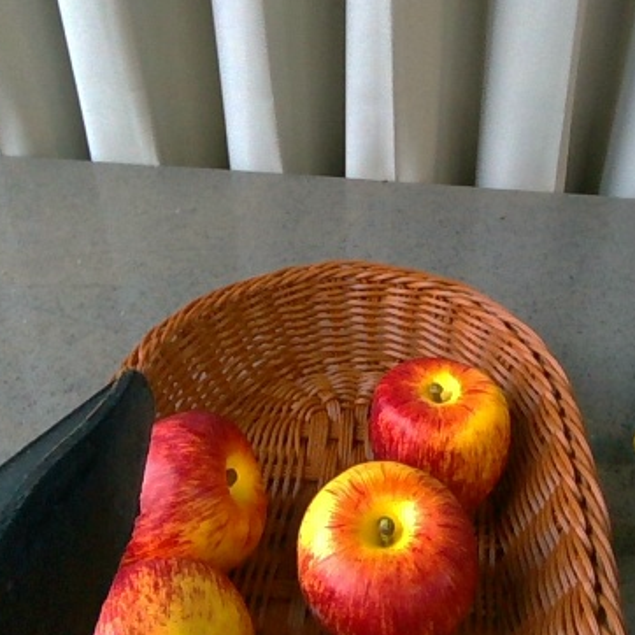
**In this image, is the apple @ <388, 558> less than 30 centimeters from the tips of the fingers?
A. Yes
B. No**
A

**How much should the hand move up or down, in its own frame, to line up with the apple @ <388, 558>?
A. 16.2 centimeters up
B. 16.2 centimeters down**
B

